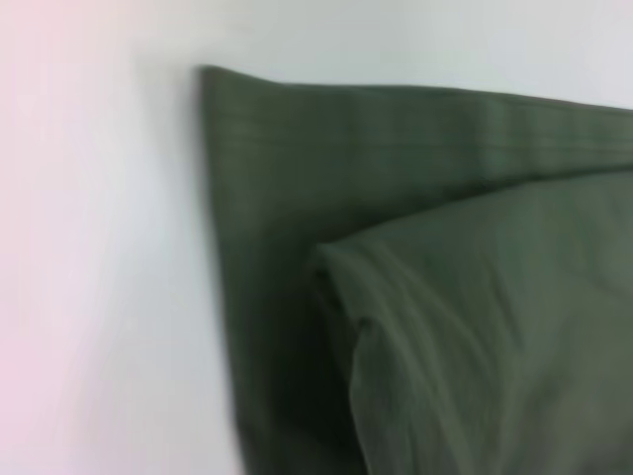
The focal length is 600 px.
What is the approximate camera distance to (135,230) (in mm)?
170

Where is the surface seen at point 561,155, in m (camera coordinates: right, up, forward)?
(0.116, 0.040, 0.281)

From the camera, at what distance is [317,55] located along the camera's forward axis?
0.212 meters

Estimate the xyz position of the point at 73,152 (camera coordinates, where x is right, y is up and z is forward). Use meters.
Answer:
(-0.064, 0.024, 0.164)

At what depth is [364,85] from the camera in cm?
22.2

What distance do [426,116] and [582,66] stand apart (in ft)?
0.374

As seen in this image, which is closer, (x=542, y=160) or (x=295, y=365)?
(x=295, y=365)

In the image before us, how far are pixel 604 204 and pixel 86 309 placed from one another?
0.242 metres

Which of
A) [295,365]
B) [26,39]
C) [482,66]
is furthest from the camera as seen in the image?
[482,66]

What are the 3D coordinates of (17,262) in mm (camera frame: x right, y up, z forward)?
(-74, -5, 154)

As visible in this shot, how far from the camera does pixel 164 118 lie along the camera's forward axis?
17.9 centimetres

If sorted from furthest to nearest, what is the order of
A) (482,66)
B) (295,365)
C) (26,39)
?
(482,66)
(295,365)
(26,39)

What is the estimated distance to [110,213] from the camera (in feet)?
0.549

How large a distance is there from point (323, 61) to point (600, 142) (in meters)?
0.162

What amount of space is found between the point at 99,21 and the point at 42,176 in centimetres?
4.8

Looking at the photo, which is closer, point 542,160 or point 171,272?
point 171,272

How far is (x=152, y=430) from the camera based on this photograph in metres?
0.168

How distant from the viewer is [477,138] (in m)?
0.247

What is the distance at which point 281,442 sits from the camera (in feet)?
0.616

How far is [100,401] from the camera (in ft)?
0.527

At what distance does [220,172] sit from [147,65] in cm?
3.7

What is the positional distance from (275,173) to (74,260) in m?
0.068

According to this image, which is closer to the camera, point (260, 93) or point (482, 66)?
point (260, 93)
